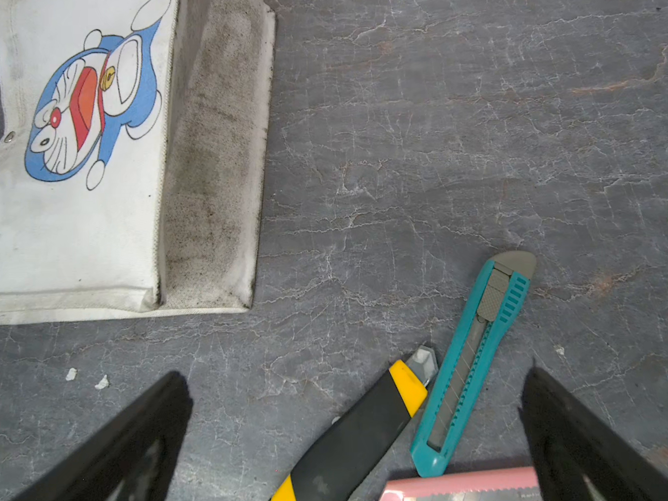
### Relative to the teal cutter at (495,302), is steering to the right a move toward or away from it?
Toward.

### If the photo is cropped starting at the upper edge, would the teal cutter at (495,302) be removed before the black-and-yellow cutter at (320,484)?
Yes.

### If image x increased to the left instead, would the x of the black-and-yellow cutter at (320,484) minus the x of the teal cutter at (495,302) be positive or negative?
Positive.

